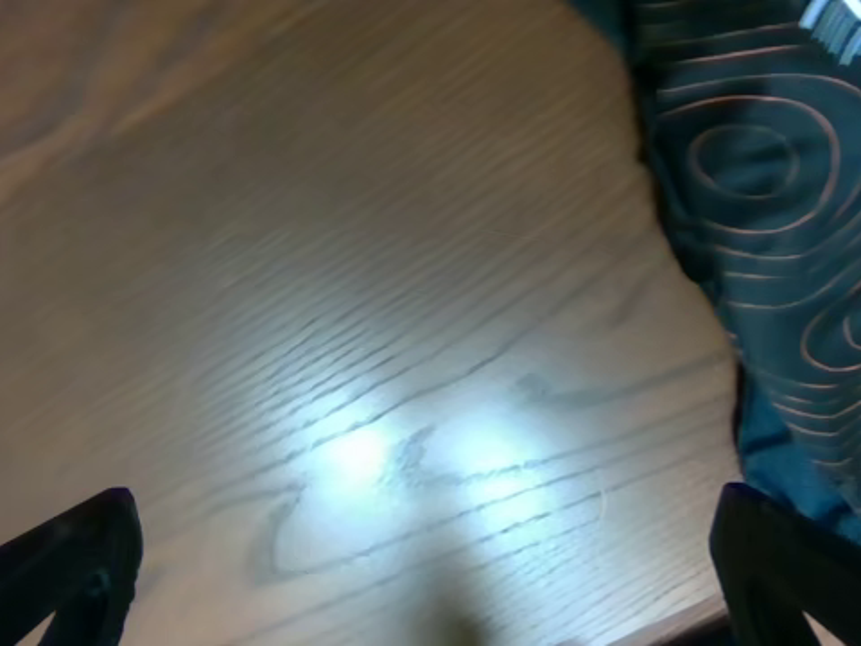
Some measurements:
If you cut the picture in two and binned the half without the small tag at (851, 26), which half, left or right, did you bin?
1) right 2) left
2) left
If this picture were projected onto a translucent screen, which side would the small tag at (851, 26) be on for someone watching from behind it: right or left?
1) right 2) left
2) left
